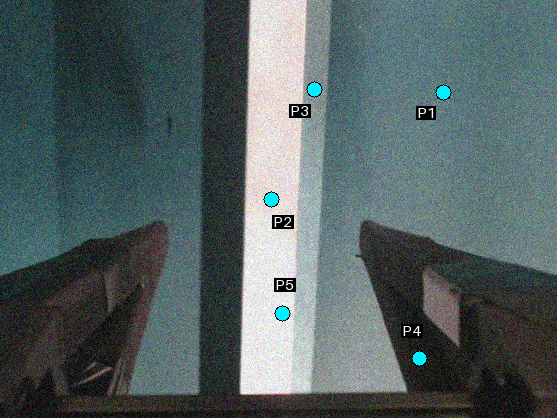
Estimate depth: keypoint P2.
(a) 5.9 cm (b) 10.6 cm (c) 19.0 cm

(c) 19.0 cm

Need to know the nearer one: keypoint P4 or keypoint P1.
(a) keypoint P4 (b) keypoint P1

(a) keypoint P4

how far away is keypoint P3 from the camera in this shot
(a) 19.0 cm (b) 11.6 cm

(a) 19.0 cm

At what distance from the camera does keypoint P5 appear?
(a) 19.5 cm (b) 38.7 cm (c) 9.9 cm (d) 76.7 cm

(a) 19.5 cm

